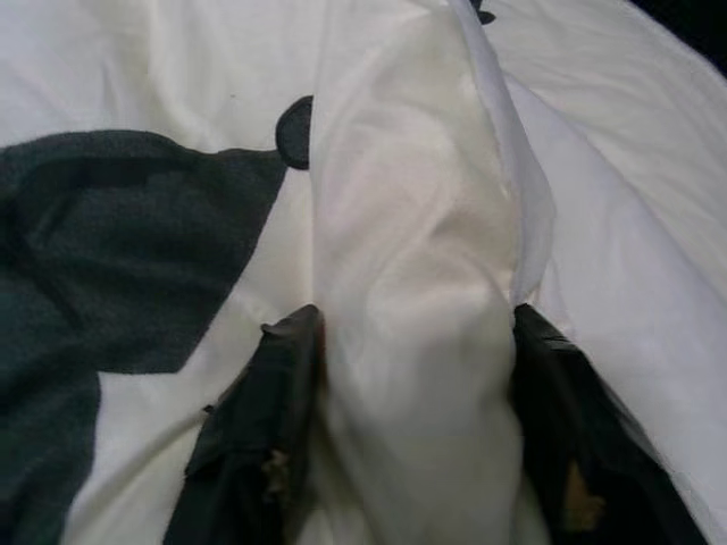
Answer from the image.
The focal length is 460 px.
[INFO] the quilt at (408, 261) z-depth (centimeters): 9
[INFO] closer: the point at (325, 316) or the point at (268, 172): point at (325, 316)
[INFO] real distance the quilt at (408, 261) to the point at (705, 380) (centimeters): 8
[INFO] distance camera to the point at (512, 275) (centimeters): 9
[INFO] the point at (343, 42) distance to camera (centimeters): 11
[INFO] the point at (295, 133) distance from the point at (91, 338) (centimeters): 7
[INFO] the point at (91, 338) distance from viewpoint (centimeters): 9
[INFO] sensor-to-point at (705, 380) distance (centimeters): 11
